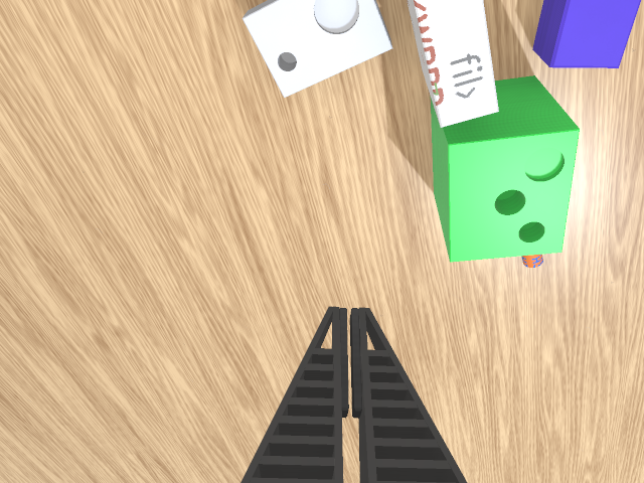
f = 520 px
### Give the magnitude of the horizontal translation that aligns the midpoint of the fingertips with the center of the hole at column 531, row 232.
128 millimetres

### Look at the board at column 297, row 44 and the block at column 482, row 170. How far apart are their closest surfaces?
40 millimetres

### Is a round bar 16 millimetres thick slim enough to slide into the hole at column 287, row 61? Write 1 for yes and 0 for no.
0

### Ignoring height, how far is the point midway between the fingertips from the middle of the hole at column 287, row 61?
38 millimetres

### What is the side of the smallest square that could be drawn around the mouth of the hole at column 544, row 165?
19 millimetres

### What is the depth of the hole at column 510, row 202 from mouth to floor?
16 millimetres

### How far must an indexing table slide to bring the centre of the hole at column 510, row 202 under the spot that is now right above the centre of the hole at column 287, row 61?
135 millimetres

